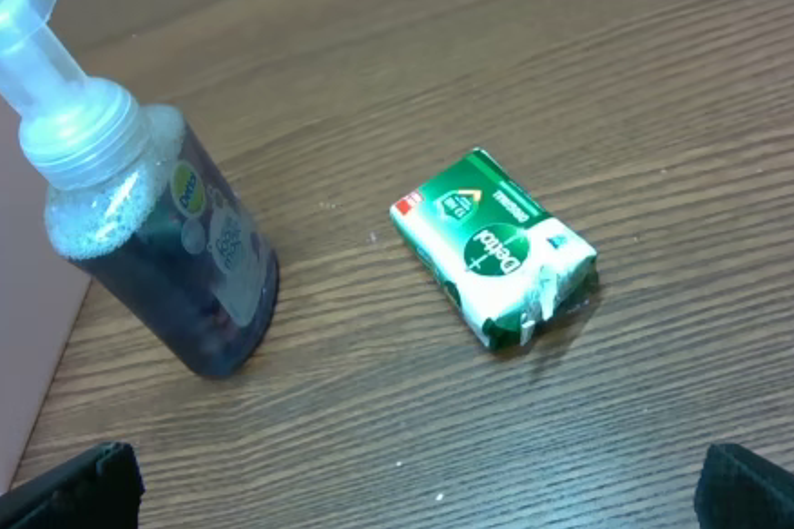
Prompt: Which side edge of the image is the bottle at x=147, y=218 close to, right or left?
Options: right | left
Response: left

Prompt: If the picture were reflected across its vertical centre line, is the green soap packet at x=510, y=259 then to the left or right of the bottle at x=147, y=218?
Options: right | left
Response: left

